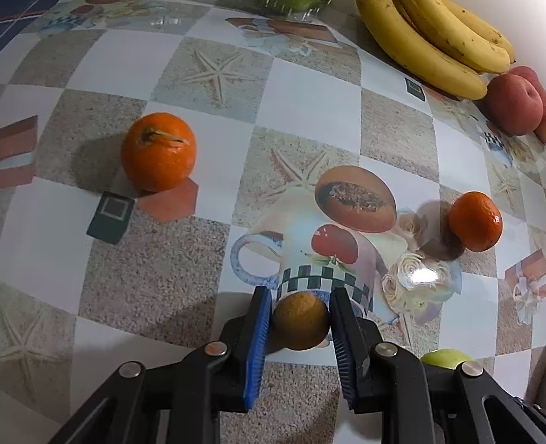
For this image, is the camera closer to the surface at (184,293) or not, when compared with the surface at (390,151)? Yes.
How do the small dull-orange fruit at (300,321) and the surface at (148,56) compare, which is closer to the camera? The small dull-orange fruit at (300,321).
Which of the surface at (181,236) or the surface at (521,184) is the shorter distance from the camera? The surface at (181,236).
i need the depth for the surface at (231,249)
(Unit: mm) About 135 mm.
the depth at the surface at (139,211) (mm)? About 130 mm.
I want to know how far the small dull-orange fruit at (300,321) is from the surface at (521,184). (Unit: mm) About 277 mm.
